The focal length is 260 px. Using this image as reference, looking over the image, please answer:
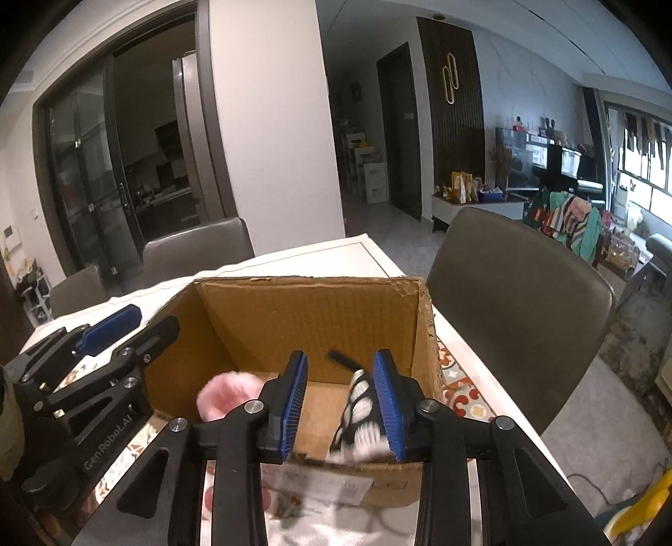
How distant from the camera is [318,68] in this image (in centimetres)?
98.7

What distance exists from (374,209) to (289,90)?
243.7 cm

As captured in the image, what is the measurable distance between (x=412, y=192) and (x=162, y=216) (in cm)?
328.2

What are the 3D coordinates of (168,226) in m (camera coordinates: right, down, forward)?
(-2.348, -0.871, 2.916)

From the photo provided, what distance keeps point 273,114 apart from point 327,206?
1.996 feet

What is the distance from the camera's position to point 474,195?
2.039 meters

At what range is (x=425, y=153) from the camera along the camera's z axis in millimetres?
2229

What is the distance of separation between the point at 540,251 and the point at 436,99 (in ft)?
7.685

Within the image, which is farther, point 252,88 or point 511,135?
point 511,135

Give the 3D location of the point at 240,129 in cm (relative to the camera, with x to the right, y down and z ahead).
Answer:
(-51.2, -83.0, 108.2)

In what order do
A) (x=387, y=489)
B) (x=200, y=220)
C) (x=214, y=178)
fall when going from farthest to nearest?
(x=200, y=220) > (x=214, y=178) > (x=387, y=489)

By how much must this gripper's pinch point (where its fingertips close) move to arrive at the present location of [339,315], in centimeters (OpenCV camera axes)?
(-0.1, -1.4, 9.8)

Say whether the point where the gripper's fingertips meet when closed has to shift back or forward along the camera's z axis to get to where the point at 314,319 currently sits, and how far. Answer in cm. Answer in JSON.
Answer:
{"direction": "forward", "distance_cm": 10.7}

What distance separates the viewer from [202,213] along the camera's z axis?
1.497 meters

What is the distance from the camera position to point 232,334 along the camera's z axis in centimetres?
27.5

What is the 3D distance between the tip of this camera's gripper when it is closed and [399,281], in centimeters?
9.5

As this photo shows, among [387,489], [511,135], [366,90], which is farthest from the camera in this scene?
[366,90]

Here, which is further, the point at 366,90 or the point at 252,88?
the point at 366,90

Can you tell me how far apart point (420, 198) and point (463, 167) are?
0.619 m

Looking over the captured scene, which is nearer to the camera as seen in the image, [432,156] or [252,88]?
[252,88]

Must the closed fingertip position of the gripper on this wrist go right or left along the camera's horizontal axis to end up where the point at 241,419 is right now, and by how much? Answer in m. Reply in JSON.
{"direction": "left", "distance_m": 0.030}

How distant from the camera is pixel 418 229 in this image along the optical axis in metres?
2.631

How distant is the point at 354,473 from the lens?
0.089 meters

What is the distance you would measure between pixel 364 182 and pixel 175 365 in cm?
351.9

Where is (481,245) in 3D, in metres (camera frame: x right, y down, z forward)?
(0.245, -0.076, 0.396)

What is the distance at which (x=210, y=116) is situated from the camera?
39.69 inches

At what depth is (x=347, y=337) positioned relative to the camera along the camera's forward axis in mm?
240
